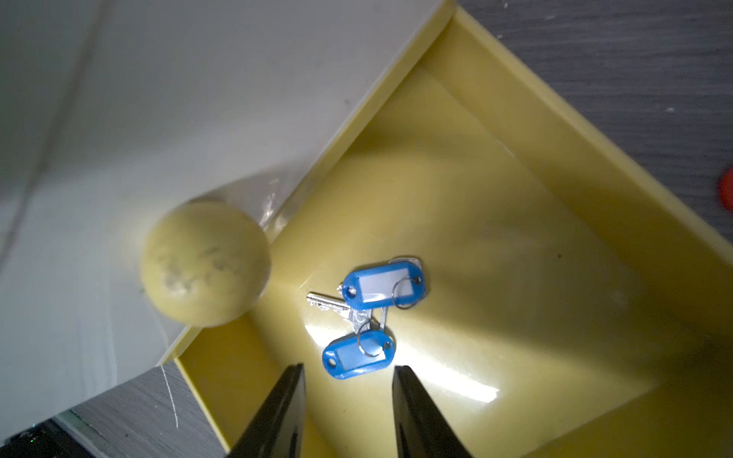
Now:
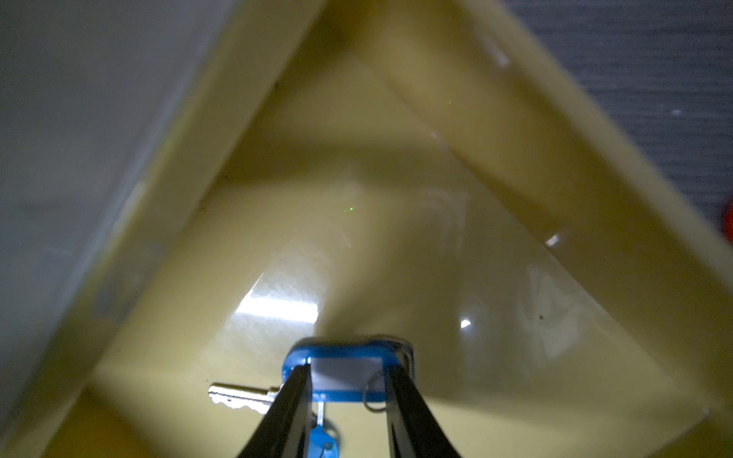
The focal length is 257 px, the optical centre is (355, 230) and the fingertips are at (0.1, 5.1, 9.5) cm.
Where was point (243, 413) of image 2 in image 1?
[328, 315]
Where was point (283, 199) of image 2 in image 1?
[380, 167]
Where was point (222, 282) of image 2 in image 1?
[329, 224]
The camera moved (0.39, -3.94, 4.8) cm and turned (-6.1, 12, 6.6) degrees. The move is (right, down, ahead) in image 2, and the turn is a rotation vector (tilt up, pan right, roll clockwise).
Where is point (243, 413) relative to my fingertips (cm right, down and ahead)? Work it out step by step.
Same point in image 1: (328, 315)
Lens distortion: small
Without the rotation = (328, 315) rotated by (6.1, -12, -6.6) degrees = (282, 294)
Parallax in y = 294 - 413 = -119 px
Pixels from centre = 294 - 230 = 64 px
Depth = (focal length × move down - pixels from centre × move ahead) / parallax = (257 × (-3.94) - 64 × 4.8) / (-119) = (-1012.58 - 307.2) / (-119) = -1319.78 / (-119) = 11.1 cm
Right of the camera ≈ -4.8 cm
Down from the camera ≈ 7.4 cm
Offset = (right, down, depth) - fingertips = (-4.8, 7.4, 11.1) - (0.1, 5.1, 9.5) = (-4.9, 2.3, 1.6) cm
Would closing now pinch that exact spot? no
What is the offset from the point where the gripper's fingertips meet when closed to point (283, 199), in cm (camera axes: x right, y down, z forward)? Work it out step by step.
Same point in image 1: (380, 167)
Lens distortion: small, but non-square pixels can throw off triangulation
Depth ≈ 9.8 cm
Right of the camera = (x - centre x) × depth / focal length = (283 - 355) × 9.8 / 257 = -2.7 cm
Down from the camera = (y - centre y) × depth / focal length = (199 - 230) × 9.8 / 257 = -1.2 cm
Offset = (right, down, depth) - fingertips = (-2.7, -1.2, 9.8) - (0.1, 5.1, 9.5) = (-2.8, -6.3, 0.3) cm
Would closing now pinch that exact spot? no
